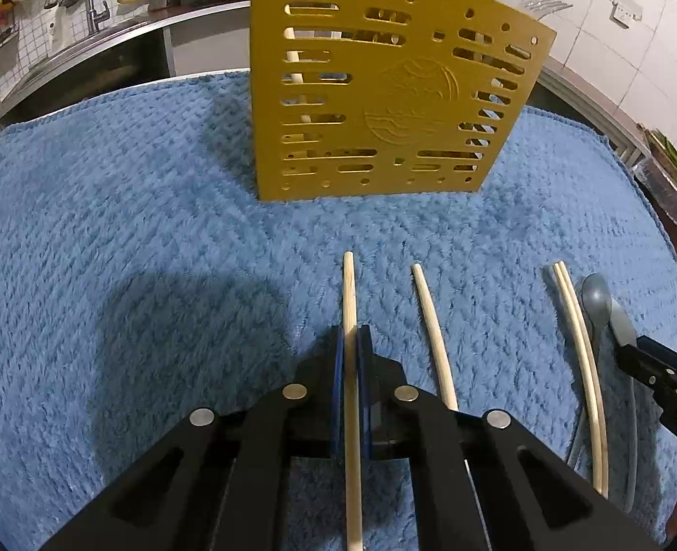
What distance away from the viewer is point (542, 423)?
0.372ft

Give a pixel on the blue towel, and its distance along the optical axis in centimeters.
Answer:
(108, 268), 12.8 centimeters

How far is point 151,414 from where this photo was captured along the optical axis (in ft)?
0.323

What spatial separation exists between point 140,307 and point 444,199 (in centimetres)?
18.8

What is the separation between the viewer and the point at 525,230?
7.03 inches

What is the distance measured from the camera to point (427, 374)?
0.123 m

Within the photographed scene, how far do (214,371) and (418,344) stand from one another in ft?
0.297

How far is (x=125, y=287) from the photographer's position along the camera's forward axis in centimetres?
12.4

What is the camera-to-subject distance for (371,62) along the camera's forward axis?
0.100 metres

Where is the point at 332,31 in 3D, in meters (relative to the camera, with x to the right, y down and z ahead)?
(-0.003, -0.093, 0.085)

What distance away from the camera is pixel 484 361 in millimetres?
129

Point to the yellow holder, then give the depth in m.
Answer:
(383, 100), 0.118 m

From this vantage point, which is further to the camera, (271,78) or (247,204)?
(247,204)

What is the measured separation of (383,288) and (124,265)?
13.8 cm

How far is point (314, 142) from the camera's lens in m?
0.133

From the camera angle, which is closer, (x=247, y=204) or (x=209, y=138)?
(x=247, y=204)

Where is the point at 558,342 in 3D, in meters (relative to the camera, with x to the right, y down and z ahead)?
(0.129, 0.041, 0.137)

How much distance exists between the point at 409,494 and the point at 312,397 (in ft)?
0.219
